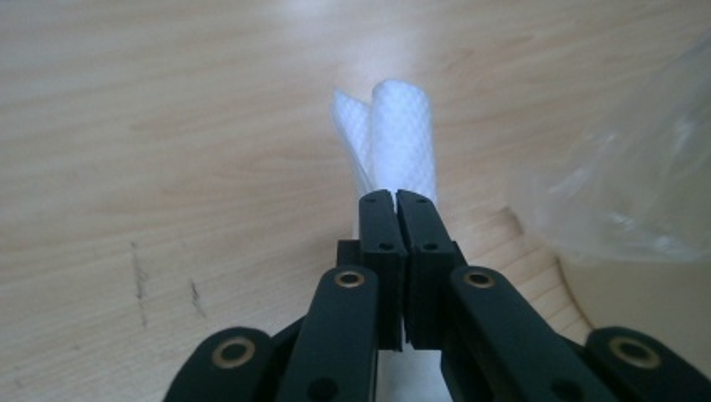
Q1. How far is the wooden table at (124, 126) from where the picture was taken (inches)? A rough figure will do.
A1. 8 inches

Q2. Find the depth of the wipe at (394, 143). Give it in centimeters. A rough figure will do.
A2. 16 centimeters

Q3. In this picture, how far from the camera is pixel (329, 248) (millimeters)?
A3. 178 millimeters

